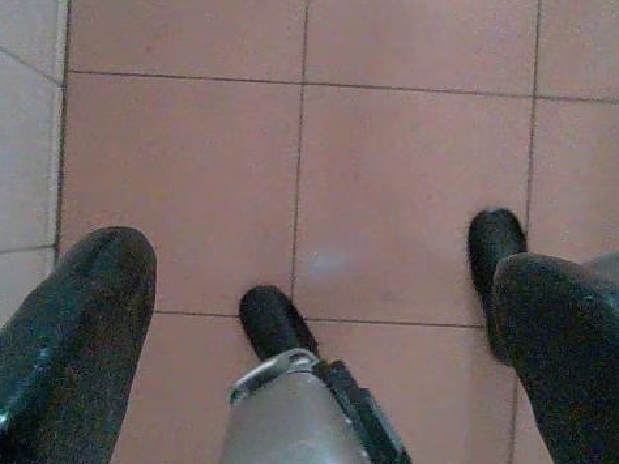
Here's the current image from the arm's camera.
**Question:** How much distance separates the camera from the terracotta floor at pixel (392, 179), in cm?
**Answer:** 70

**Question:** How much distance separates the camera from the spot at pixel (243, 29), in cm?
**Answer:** 69

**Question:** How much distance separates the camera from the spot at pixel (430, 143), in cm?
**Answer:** 70

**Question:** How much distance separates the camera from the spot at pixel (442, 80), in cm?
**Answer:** 70

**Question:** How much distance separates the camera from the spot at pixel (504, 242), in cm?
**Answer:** 69

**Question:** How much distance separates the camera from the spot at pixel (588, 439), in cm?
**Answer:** 8

